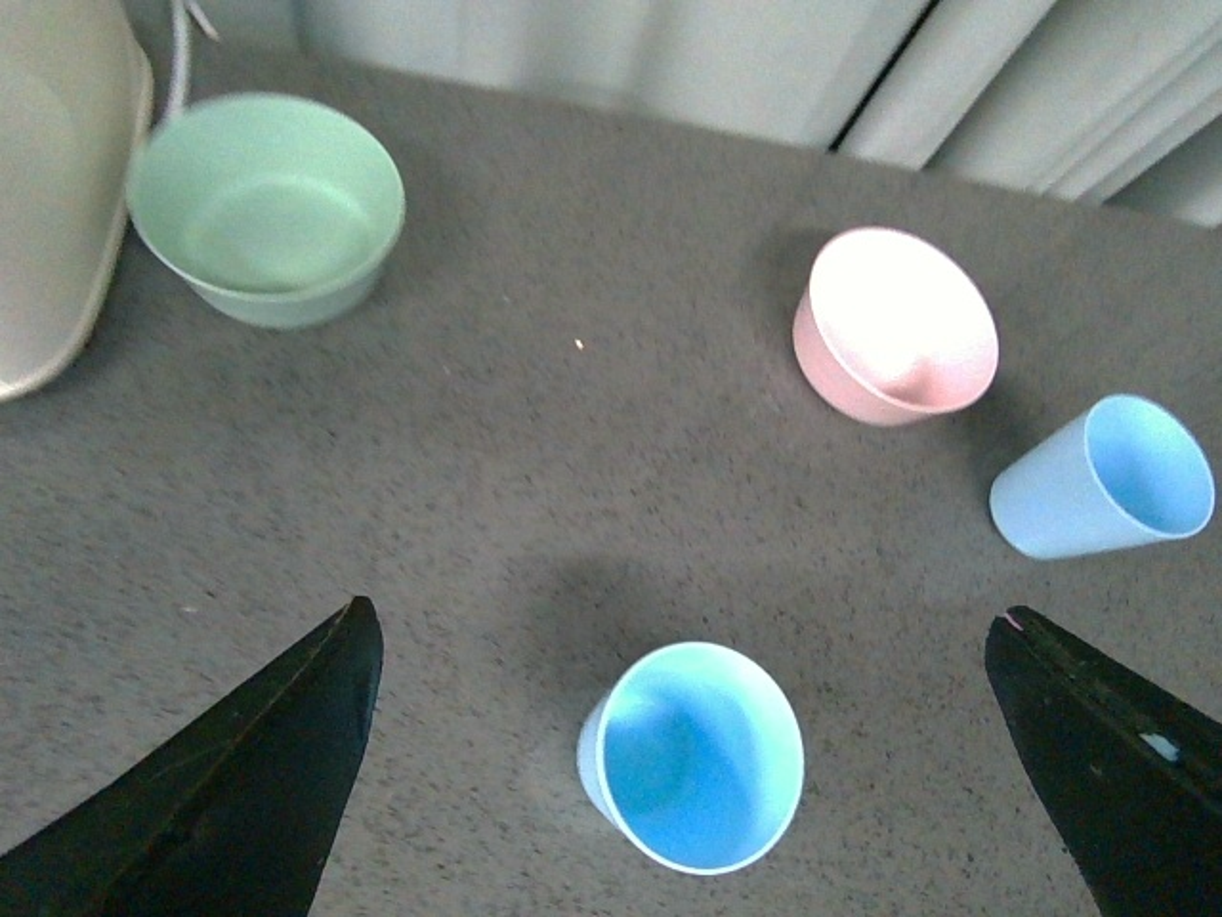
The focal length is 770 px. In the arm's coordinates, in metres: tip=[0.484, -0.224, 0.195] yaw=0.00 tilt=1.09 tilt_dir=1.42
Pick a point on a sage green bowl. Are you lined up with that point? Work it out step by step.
Sage green bowl: at (264, 195)
Spot straight below the gripper: (443, 825)
Offset right in the picture ≈ -0.134 m
Offset up in the picture ≈ 0.288 m
Picture right, in the arm's axes = (cos(yaw), sin(yaw)) = (cos(0.00), sin(0.00)) = (1.000, 0.000)
Picture up, in the arm's axes = (-sin(yaw), cos(yaw)) = (0.000, 1.000)
Move = offset right × picture right + offset up × picture up = -0.134 × (1.000, 0.000) + 0.288 × (0.000, 1.000) = (-0.134, 0.288) m
Goal = tip + move = (0.484, -0.224) + (-0.134, 0.288) = (0.350, 0.064) m
Length of the move = √((-0.134)² + 0.288²) = 0.318 m
Lined up (within 0.02 m)? 0.318 ≥ 0.02, so no
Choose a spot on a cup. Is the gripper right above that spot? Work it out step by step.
Cup: at (1121, 478)
Spot straight below the gripper: (443, 825)
Offset right in the picture ≈ 0.330 m
Offset up in the picture ≈ 0.177 m
Picture right, in the arm's axes = (cos(yaw), sin(yaw)) = (cos(0.00), sin(0.00)) = (1.000, 0.000)
Picture up, in the arm's axes = (-sin(yaw), cos(yaw)) = (0.000, 1.000)
Move = offset right × picture right + offset up × picture up = 0.330 × (1.000, 0.000) + 0.177 × (0.000, 1.000) = (0.330, 0.177) m
Goal = tip + move = (0.484, -0.224) + (0.330, 0.177) = (0.814, -0.047) m
Length of the move = √(0.330² + 0.177²) = 0.374 m
Lined up (within 0.02 m)? 0.374 ≥ 0.02, so no
